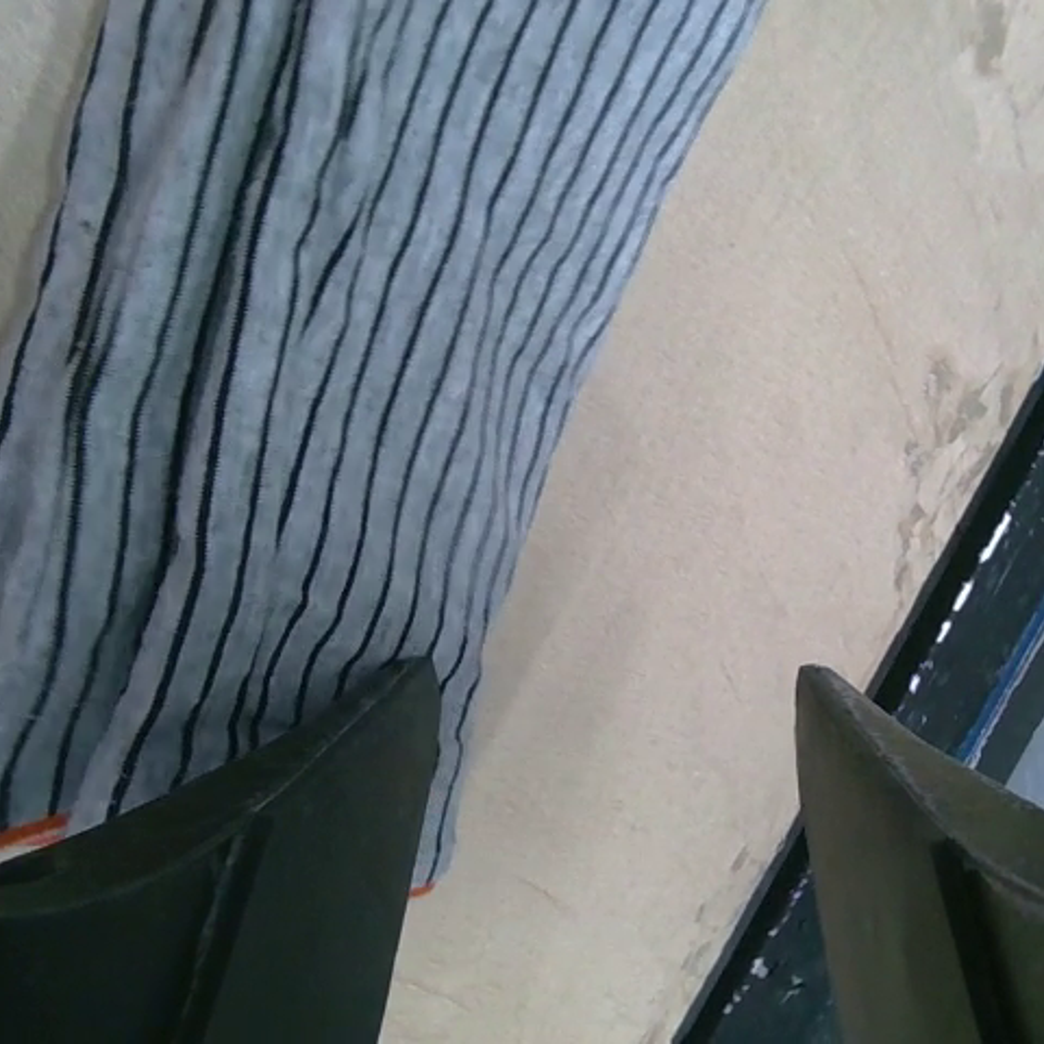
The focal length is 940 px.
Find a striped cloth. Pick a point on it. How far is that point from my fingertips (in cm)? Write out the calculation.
Where the fingertips would meet: at (613, 682), depth ≈ 14.8 cm
Striped cloth: at (368, 172), depth ≈ 12.9 cm
Forward = object depth − fingertip depth = 12.9 − 14.8 = -1.9 cm
Right of the fingertips ≈ -3.3 cm
Down from the fingertips ≈ -7.3 cm
Straight-line distance = √(forward² + right² + down²) = √((-1.9)² + (-3.3)² + (-7.3)²) = 8.2 cm
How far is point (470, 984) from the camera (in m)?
0.229
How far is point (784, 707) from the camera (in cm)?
27.7
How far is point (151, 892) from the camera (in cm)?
6.6
